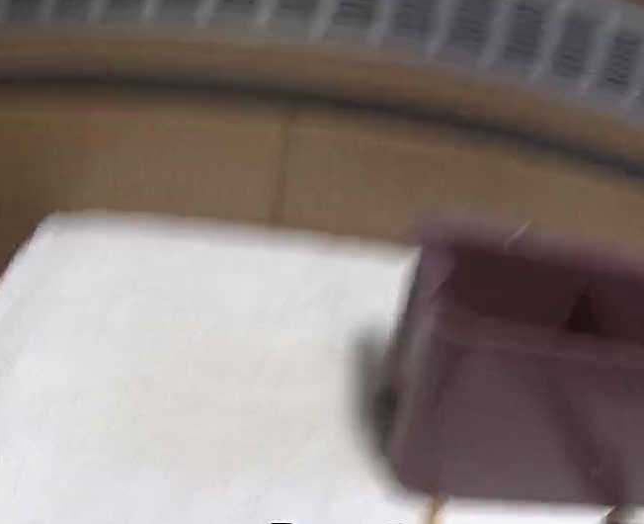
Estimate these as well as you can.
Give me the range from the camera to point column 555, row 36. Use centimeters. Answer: 37.3 centimeters
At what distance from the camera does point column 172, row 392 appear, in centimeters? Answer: 30.1 centimeters
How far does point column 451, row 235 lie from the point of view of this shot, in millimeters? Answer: 273 millimeters
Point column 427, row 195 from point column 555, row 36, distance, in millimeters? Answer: 150 millimeters
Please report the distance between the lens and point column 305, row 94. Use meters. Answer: 0.409 meters
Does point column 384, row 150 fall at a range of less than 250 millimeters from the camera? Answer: no
